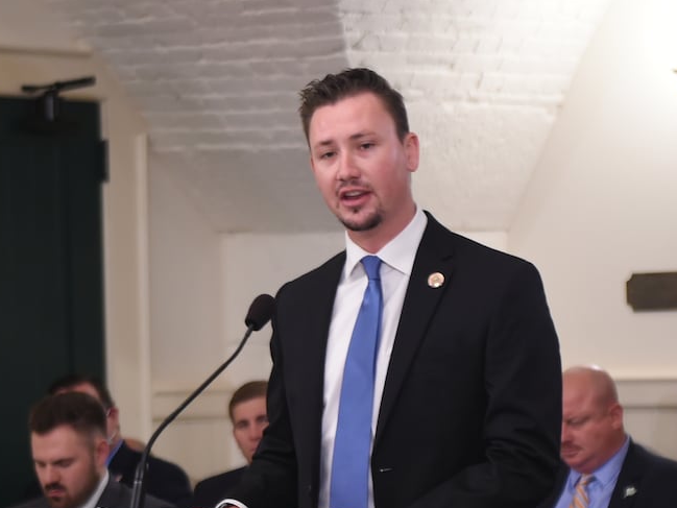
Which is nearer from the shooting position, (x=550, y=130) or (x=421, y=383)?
(x=421, y=383)

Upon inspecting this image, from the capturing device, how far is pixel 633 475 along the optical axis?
14.6 ft

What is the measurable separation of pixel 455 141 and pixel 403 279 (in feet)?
13.6

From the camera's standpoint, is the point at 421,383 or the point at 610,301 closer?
the point at 421,383

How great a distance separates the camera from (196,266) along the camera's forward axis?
7114mm

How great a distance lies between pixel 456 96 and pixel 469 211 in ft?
1.68

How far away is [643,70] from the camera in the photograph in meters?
6.37

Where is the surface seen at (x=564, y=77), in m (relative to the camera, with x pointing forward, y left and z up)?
(6.52, -0.83, 0.64)

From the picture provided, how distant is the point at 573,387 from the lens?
4553mm

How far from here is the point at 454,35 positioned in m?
6.17

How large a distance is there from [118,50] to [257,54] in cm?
67

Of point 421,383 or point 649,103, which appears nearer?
point 421,383

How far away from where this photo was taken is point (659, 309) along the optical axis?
246 inches

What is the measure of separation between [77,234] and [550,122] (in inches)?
72.5

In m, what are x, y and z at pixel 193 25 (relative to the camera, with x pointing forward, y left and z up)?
(6.35, 0.51, 0.81)

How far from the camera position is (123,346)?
687 centimetres

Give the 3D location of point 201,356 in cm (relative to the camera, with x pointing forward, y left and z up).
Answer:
(709, 55, -41)

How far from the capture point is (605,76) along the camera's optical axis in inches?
255

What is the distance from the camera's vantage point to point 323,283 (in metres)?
2.39

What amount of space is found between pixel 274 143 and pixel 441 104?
0.68 m

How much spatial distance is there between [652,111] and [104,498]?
273cm
